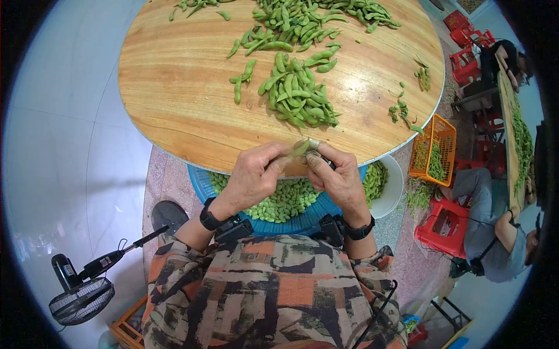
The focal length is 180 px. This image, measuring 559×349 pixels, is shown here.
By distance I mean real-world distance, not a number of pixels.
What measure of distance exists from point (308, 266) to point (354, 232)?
0.332 feet

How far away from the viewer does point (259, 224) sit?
1.343ft

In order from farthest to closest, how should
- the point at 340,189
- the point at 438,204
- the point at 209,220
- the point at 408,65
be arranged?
the point at 438,204 → the point at 408,65 → the point at 209,220 → the point at 340,189

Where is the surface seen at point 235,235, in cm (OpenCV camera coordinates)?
(-7.5, 12.3, 30.0)

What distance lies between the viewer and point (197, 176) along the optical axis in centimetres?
39.4

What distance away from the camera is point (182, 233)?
12.00 inches

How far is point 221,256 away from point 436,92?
639 mm

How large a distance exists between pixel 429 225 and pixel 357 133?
1.25 metres

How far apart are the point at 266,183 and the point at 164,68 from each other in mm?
395

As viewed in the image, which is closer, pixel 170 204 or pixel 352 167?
pixel 352 167

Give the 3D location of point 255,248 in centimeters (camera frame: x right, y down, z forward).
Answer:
(-3.8, 14.6, 29.5)

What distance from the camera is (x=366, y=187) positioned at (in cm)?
79.7

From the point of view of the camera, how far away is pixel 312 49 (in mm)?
320

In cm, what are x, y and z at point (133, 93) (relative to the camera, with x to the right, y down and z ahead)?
(-39.9, -20.6, 34.3)

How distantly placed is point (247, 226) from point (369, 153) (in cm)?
27.2

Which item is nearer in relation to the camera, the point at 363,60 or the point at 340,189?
the point at 340,189

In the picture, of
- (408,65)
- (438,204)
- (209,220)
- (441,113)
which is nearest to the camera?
(209,220)

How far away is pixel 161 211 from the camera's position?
3.846 ft

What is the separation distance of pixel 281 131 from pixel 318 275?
0.26 m

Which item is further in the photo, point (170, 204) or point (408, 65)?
point (170, 204)

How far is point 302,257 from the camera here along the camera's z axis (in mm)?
279

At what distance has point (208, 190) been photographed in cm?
39.9

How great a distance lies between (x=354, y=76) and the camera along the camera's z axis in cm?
31.5
